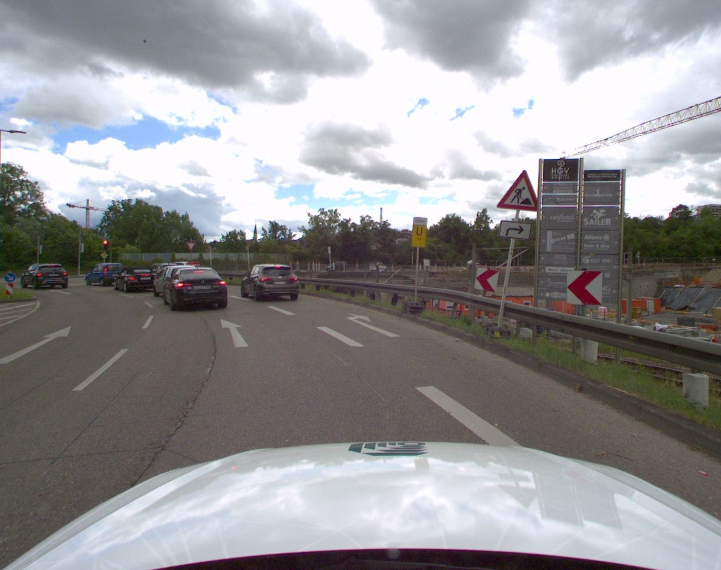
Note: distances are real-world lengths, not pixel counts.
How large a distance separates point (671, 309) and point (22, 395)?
80.7 meters

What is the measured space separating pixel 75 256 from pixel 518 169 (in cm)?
6092

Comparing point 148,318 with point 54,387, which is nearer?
point 54,387

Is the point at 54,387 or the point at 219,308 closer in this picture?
the point at 54,387

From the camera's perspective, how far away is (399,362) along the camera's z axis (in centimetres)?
723

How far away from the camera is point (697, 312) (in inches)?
2466

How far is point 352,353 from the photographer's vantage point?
804 cm

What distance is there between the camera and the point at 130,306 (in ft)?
61.5

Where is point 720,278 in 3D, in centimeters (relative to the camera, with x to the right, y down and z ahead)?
(5646, -103, 7075)

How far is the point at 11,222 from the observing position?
60.9 metres

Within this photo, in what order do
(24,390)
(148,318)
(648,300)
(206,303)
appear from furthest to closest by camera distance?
1. (648,300)
2. (206,303)
3. (148,318)
4. (24,390)

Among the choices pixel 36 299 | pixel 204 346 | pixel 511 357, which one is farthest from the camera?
pixel 36 299

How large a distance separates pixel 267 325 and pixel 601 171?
27.1 ft

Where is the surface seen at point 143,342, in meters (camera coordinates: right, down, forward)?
(-4.39, 1.15, 9.83)

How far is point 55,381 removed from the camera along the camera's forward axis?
6.68 metres

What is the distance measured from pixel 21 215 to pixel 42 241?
5.51 m

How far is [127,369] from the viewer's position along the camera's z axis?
7.39 metres

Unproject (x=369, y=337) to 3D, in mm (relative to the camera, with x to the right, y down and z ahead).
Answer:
(212, 1071, 9837)

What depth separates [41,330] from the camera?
11.9 m

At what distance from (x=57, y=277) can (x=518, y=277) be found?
6269cm

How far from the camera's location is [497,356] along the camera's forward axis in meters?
7.56

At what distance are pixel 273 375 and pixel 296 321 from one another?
247 inches

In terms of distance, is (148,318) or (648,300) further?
(648,300)
